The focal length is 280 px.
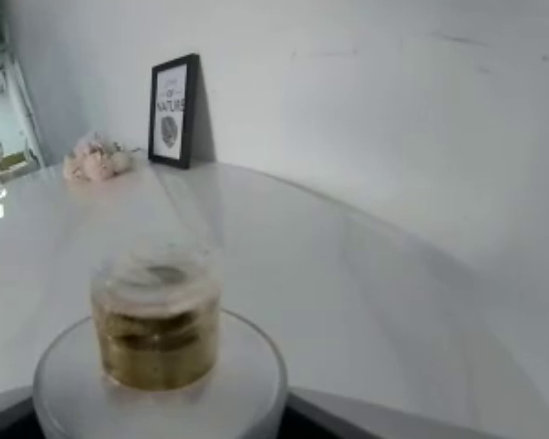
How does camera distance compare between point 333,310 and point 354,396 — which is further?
point 333,310

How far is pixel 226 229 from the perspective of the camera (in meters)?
0.298

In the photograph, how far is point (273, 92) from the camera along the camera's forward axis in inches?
15.21

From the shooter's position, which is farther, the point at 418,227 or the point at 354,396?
the point at 418,227

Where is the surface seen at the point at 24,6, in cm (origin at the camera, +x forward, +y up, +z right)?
(107.0, 148.0, -140.9)

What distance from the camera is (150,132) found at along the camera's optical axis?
1.842 feet

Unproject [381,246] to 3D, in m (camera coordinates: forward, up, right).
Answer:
(0.276, -0.024, 0.102)

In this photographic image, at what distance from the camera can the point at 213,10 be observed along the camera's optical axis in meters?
0.381

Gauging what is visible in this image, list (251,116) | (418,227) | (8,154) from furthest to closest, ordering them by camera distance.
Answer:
(8,154) → (251,116) → (418,227)

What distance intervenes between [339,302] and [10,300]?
0.964 feet

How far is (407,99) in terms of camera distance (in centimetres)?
28.6

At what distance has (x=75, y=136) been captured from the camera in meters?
1.219

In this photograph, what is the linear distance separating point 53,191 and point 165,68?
0.350 metres

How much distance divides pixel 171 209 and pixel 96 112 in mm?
846

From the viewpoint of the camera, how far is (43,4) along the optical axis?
0.849m

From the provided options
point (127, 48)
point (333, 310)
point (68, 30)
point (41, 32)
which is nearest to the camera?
point (333, 310)

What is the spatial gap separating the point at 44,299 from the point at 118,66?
710 mm

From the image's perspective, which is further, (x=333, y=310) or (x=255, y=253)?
(x=255, y=253)

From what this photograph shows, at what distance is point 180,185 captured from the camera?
1.390ft

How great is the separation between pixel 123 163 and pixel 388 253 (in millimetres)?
492

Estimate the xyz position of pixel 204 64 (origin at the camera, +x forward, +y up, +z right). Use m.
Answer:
(0.445, 0.269, -0.104)

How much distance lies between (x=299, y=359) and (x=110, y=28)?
33.24 inches

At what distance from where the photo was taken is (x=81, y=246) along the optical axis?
0.870ft
